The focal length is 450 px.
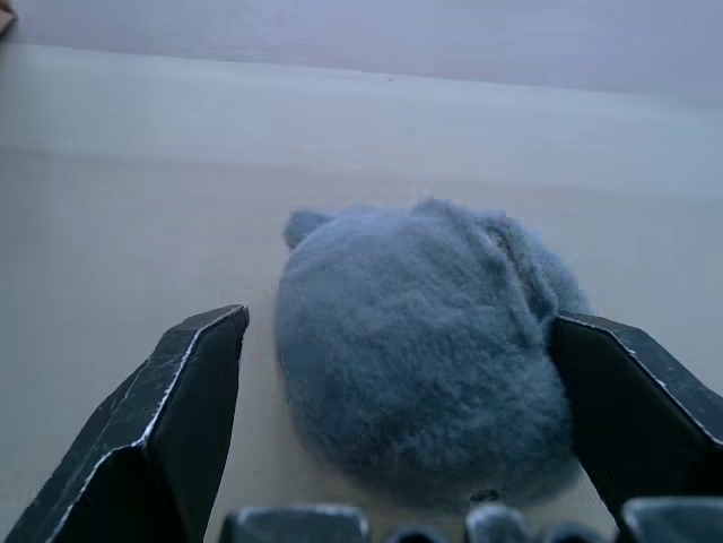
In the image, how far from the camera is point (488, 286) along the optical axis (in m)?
0.087

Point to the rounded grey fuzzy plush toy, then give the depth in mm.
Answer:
(419, 345), 80 mm

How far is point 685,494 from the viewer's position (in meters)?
0.060

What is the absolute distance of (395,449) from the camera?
0.254 ft

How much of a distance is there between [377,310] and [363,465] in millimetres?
28

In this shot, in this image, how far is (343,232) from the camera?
0.104 meters

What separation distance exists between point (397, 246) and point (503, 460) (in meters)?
0.045

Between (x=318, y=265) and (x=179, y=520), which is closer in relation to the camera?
(x=179, y=520)

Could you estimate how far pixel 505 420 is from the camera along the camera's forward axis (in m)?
0.078

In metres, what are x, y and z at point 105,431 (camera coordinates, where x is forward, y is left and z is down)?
(0.058, 0.033, 0.021)

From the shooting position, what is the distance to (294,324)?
97mm

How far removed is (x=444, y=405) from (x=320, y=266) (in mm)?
40

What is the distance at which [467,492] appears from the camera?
7.9 centimetres

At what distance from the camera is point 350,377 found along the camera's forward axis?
0.268 feet

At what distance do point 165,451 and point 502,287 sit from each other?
0.065 metres

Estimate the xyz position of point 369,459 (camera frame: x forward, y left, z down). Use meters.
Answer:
(0.080, -0.003, 0.034)
